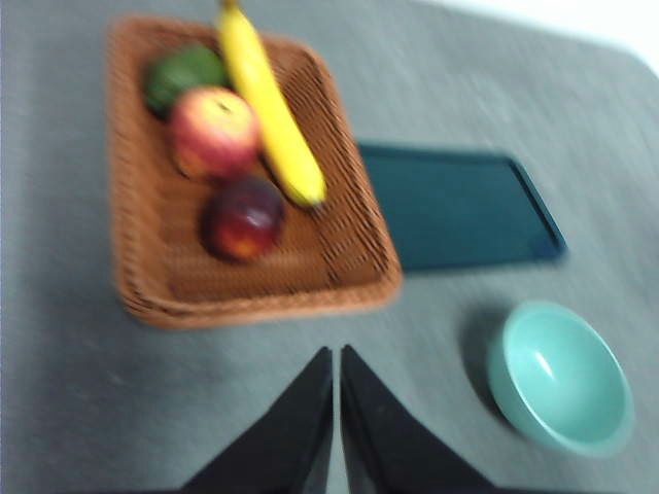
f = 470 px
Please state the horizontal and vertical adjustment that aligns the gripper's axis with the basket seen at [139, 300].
left: 4.6 inches and down: 2.1 inches

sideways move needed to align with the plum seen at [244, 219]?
left: 2.6 inches

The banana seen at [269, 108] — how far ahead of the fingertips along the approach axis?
12.6 inches

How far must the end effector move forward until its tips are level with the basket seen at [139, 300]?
5.5 inches

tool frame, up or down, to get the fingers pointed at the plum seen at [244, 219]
down

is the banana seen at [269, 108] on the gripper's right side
no

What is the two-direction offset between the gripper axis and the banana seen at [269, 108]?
left: 2.4 inches and up: 1.7 inches

